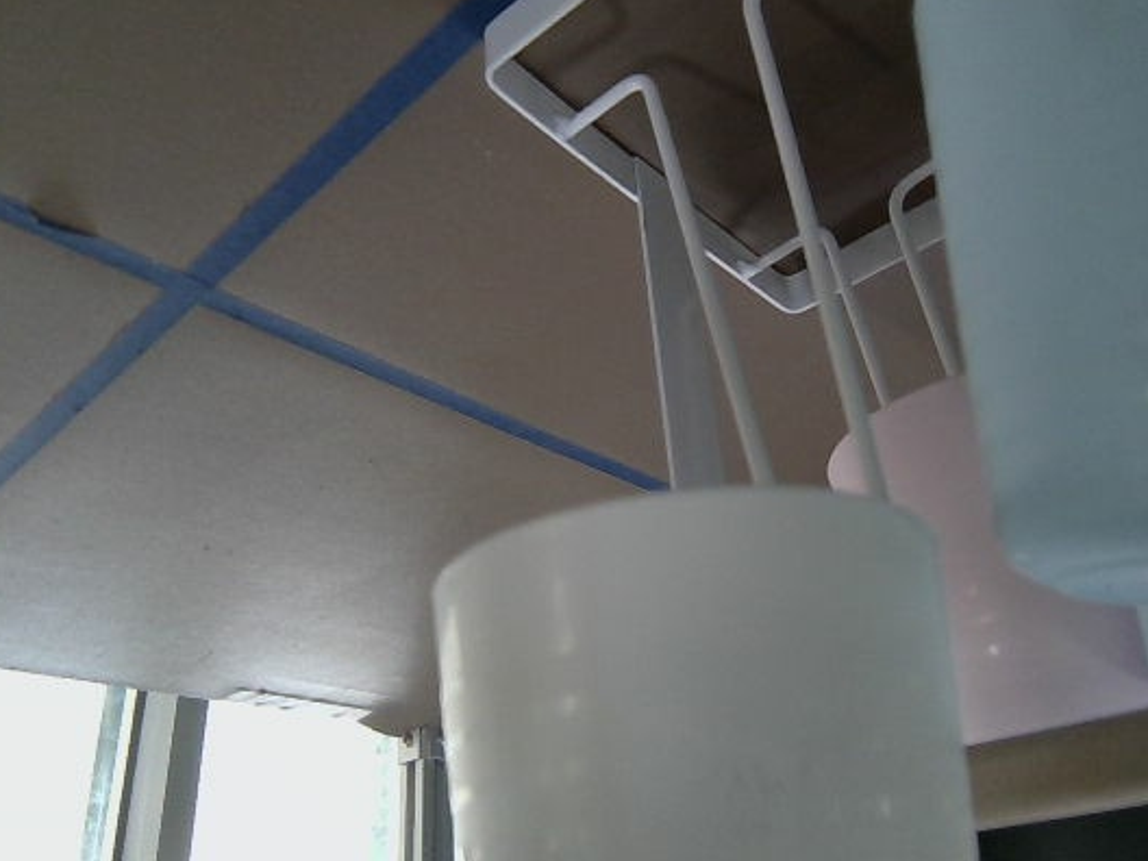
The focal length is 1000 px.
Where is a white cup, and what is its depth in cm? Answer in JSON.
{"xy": [707, 766], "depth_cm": 9.6}
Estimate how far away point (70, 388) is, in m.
0.34
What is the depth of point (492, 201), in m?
0.28
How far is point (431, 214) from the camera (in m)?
0.28
